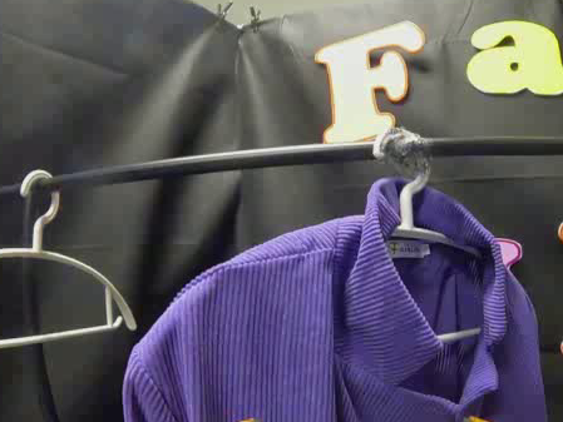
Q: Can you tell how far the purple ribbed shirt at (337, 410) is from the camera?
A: about 18.5cm
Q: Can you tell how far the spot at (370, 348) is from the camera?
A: about 20.1cm
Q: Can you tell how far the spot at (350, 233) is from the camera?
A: about 23.0cm
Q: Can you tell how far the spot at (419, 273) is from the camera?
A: about 27.9cm
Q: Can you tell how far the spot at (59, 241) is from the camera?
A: about 58.0cm
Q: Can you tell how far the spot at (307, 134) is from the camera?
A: about 88.0cm
